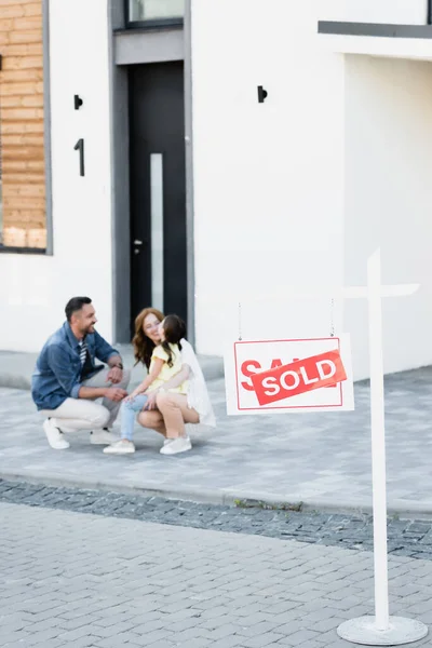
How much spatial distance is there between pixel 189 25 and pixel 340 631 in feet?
30.7

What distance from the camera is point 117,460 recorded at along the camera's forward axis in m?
10.8

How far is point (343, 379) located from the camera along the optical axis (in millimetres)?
6750

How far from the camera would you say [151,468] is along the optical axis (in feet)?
34.2

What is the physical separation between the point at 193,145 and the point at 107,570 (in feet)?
25.6

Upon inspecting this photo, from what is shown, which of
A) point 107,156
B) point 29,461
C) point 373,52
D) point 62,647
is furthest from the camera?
point 107,156

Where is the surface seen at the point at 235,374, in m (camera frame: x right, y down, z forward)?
(0.09, 0.23, 6.77)

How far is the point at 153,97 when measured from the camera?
15.8m

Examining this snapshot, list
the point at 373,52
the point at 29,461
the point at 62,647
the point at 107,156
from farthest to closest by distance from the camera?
the point at 107,156
the point at 373,52
the point at 29,461
the point at 62,647

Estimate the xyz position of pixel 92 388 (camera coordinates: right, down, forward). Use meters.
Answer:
(-0.95, 0.49, 11.17)

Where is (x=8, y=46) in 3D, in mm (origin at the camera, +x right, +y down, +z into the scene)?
(-2336, -3113, 16391)

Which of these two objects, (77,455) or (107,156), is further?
(107,156)

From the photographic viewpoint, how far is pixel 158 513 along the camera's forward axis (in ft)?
30.4

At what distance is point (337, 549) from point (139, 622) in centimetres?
164

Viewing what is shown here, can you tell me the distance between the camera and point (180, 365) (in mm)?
10930

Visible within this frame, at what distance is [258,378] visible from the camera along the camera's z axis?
675 cm

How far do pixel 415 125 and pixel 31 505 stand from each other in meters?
6.85

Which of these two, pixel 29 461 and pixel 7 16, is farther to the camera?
pixel 7 16

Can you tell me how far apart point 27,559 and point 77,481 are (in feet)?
6.43

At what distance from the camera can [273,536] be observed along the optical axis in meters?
8.55

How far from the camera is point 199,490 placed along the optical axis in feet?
31.3

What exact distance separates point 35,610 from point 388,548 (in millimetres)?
2091

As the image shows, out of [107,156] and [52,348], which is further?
[107,156]
